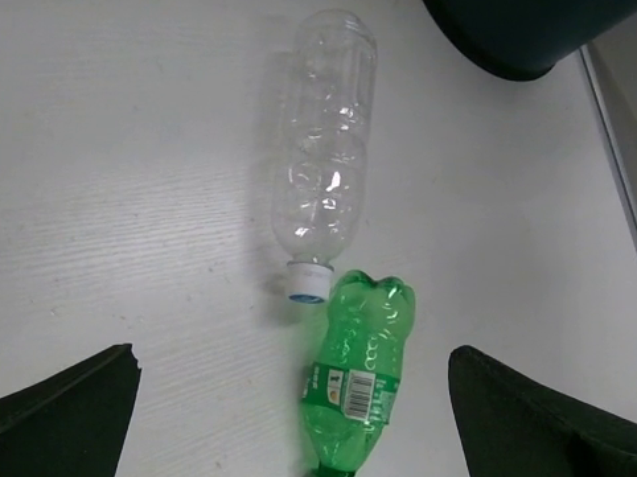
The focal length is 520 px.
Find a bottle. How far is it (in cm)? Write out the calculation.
Location: (356, 374)
Opposite edges: (309, 377), (393, 400)
Span in the image = sqrt((393 - 309)^2 + (400 - 377)^2) = 87 px
Real span ≈ 5.8 cm
Distance = focal length * real span / span in the image = 520 * 5.8 / 87 = 34.7 cm
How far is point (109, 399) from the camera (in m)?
0.130
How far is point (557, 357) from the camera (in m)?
0.505
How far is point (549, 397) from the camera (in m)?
0.101
